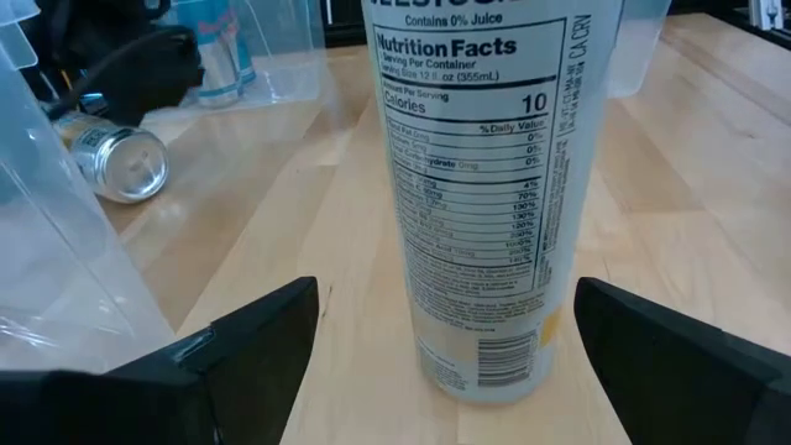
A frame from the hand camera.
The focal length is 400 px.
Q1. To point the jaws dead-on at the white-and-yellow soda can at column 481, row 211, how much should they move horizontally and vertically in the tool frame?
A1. Right 1.0 cm and up 2.5 cm

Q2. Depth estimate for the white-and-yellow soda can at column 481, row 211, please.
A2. 9.9 cm

